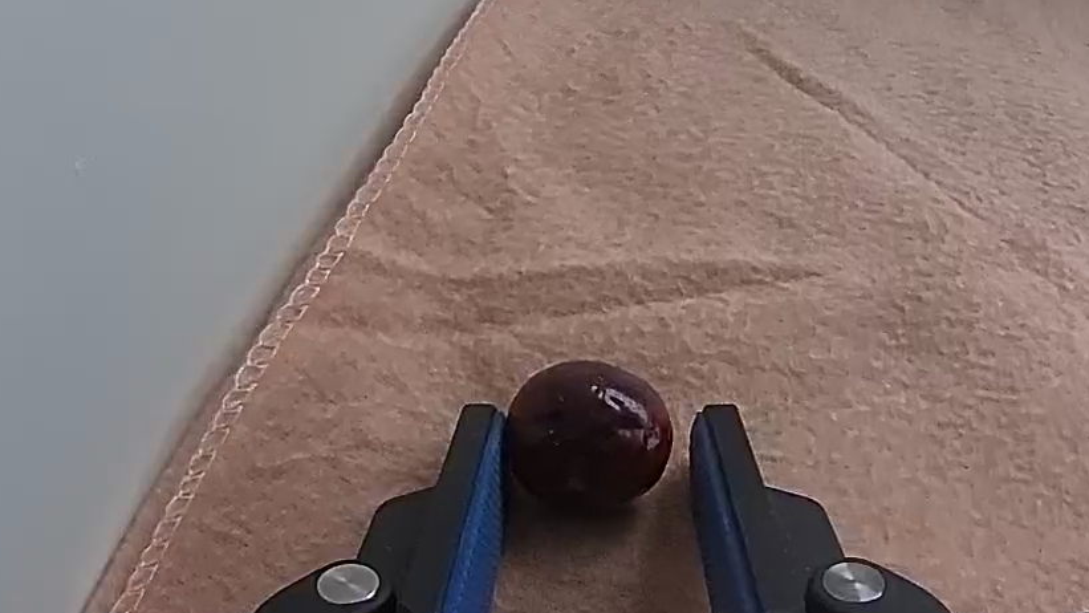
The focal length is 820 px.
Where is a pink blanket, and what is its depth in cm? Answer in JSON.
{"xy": [882, 202], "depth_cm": 16.6}
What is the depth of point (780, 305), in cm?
14.6
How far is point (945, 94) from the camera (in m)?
0.195
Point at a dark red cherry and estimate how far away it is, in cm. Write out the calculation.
Location: (588, 435)
Edge pixels: (506, 429), (671, 448)
Span in pixels = √((671 - 506)² + (448 - 429)²) = 166 px
Actual span ≈ 2.3 cm
Distance = focal length × actual span / span in pixels = 820 × 2.3 / 166 = 11.4 cm
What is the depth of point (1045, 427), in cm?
13.4
